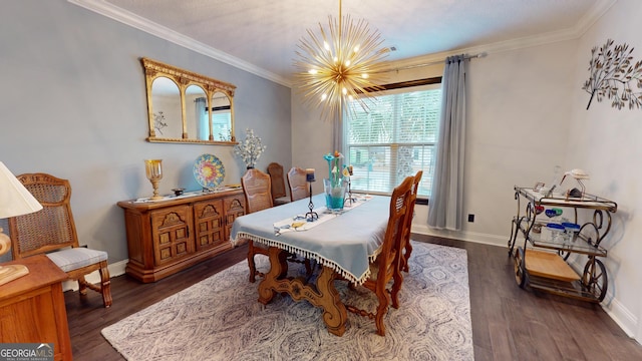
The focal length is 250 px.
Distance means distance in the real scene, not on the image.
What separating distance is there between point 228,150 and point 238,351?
2697 mm

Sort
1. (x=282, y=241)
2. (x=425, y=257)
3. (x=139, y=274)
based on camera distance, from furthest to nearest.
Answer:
(x=425, y=257) > (x=139, y=274) > (x=282, y=241)

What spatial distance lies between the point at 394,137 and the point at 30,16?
404 centimetres

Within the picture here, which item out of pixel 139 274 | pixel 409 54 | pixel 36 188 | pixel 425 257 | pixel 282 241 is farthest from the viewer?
pixel 409 54

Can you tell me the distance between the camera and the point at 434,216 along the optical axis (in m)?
3.65

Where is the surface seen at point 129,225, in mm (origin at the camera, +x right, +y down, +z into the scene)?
(-1933, 451, 2555)

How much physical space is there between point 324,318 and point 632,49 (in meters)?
3.10

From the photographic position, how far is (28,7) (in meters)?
1.96

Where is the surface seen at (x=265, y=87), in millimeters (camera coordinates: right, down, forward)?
(-933, -1555, 4234)

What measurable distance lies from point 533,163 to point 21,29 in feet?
17.0

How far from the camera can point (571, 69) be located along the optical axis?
290 centimetres

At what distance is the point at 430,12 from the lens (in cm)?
249

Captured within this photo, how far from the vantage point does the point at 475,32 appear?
9.57 feet

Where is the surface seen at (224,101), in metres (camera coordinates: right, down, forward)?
(-1.36, -1.11, 3.55)

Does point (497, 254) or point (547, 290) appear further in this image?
point (497, 254)

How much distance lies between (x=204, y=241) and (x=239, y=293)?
96 cm

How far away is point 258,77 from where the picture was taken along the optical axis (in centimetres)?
409

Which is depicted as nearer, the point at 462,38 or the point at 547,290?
the point at 547,290

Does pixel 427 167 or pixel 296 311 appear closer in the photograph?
pixel 296 311

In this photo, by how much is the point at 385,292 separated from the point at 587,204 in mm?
1862

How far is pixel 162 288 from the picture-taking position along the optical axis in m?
2.34

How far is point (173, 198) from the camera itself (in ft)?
8.94

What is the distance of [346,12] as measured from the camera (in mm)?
2518
